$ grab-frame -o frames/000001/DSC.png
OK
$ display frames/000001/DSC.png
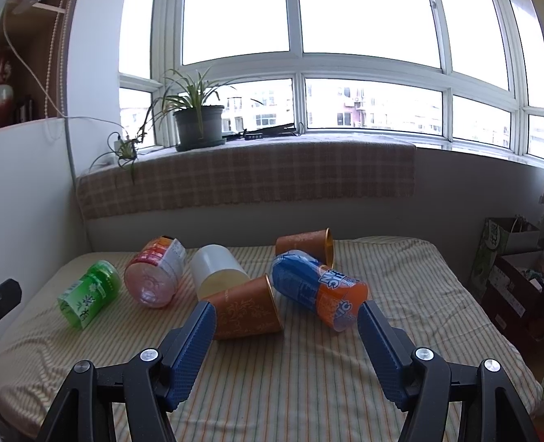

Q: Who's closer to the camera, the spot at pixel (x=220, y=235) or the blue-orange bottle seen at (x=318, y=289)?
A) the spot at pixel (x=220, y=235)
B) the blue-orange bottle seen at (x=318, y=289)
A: B
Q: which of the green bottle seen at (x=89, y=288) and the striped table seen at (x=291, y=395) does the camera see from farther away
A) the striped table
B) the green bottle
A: B
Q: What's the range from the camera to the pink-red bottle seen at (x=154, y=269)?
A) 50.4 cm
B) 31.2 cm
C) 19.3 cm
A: B
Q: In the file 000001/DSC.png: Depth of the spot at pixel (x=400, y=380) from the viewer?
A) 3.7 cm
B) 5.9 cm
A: B
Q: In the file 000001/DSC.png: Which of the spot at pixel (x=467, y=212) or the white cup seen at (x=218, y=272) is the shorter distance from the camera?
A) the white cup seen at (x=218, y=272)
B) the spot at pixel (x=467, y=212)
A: A
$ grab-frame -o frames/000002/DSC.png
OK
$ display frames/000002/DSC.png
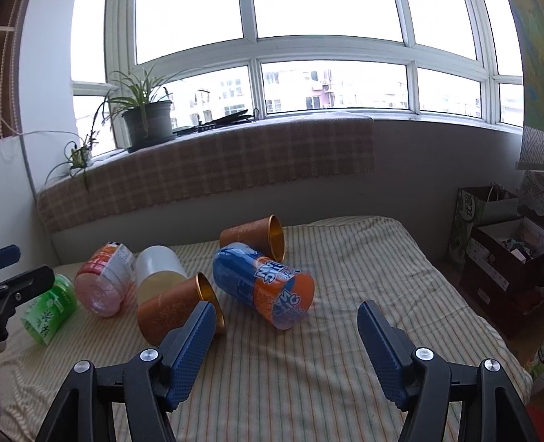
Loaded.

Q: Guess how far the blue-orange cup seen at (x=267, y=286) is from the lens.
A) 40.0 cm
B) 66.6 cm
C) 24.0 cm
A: C
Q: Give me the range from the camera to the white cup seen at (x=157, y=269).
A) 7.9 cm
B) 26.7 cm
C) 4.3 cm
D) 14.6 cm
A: B
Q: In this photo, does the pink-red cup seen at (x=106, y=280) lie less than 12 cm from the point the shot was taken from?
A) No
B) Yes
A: A
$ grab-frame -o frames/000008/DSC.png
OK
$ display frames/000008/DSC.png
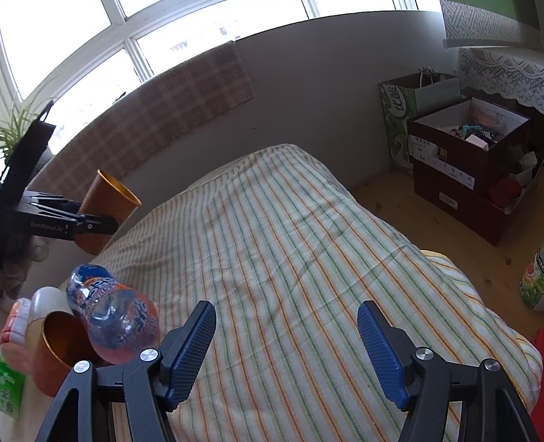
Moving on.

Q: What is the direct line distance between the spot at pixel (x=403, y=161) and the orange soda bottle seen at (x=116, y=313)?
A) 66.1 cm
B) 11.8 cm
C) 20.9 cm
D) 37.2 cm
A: A
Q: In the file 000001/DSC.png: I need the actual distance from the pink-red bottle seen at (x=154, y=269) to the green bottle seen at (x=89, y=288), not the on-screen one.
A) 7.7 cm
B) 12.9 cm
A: B
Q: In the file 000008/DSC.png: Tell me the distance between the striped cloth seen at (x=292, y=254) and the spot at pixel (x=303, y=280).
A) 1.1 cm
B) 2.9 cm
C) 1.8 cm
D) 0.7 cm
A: B
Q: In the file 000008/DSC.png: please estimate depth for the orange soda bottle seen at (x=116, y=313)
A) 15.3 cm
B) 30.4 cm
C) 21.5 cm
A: A
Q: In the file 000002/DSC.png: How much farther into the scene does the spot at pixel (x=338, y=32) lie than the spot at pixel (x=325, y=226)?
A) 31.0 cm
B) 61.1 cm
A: B
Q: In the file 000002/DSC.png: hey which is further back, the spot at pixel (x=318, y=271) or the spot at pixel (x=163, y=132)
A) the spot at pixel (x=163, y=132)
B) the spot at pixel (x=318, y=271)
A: A
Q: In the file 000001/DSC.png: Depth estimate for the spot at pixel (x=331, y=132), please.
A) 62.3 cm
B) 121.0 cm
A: B
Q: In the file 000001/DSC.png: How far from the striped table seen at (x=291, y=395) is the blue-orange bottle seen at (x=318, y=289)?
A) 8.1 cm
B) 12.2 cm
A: B
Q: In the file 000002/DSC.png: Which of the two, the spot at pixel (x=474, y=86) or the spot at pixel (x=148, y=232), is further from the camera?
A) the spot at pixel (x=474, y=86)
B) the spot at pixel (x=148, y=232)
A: A
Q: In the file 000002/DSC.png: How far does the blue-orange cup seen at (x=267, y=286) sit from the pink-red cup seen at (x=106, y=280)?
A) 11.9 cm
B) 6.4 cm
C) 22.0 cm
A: C
